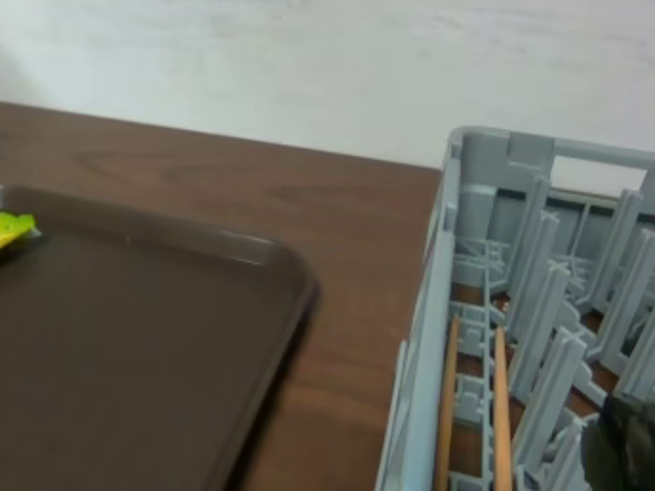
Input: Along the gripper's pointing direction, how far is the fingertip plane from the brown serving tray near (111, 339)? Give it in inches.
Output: approximately 9.0 in
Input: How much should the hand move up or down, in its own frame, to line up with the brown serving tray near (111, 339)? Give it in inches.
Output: 5.5 in down
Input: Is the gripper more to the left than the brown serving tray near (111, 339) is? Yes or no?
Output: no
